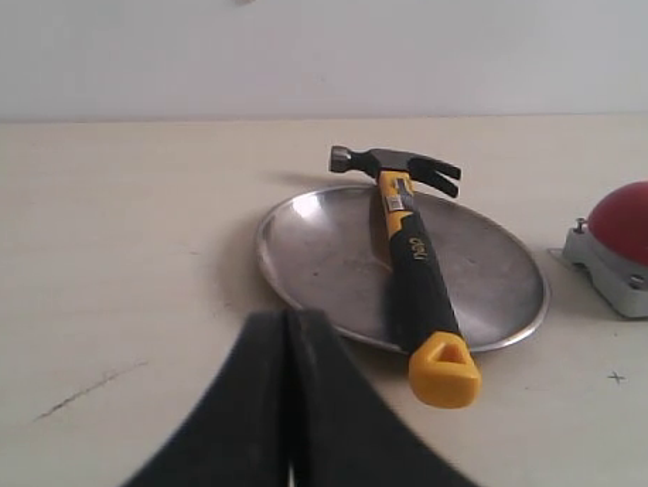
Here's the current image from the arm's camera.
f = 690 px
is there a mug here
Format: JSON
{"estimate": false}
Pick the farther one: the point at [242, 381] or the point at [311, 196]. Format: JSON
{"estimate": "point at [311, 196]"}
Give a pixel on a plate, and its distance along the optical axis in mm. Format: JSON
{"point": [314, 252], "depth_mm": 508}
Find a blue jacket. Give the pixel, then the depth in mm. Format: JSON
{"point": null, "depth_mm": null}
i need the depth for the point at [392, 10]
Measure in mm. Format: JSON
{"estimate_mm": 684}
